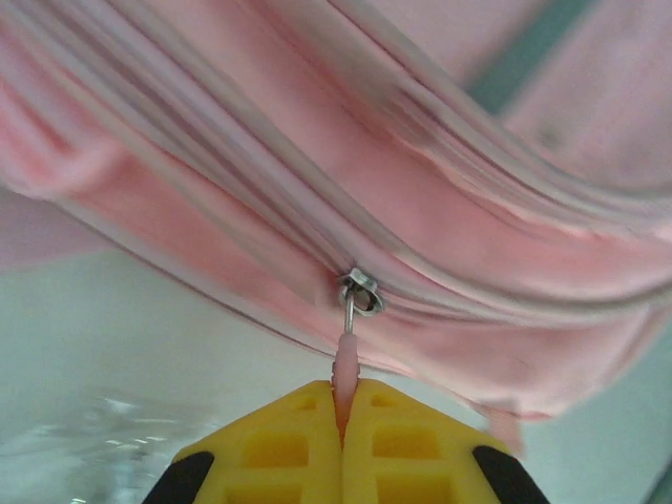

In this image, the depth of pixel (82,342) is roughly 0.149 m.
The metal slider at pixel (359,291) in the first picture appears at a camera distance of 0.179 m.
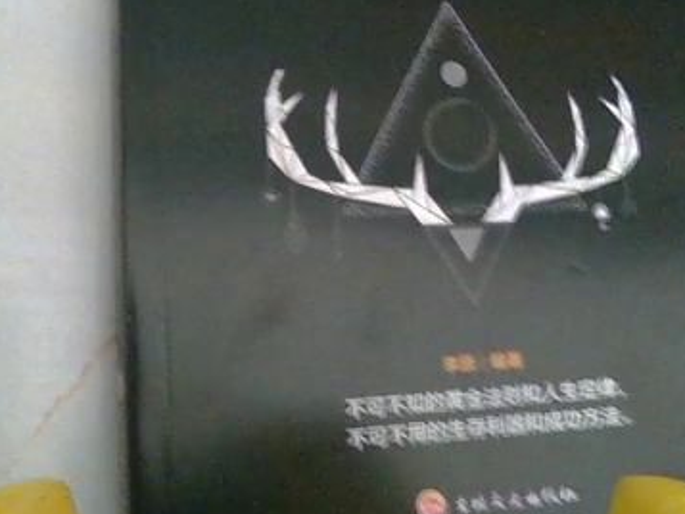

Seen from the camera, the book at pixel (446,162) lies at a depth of 0.163 m.
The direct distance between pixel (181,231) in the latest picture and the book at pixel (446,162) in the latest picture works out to 0.058 m.
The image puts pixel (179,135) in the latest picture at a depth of 0.151 m.
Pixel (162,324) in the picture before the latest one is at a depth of 0.161 m.
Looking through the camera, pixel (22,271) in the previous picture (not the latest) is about 0.143 m away.
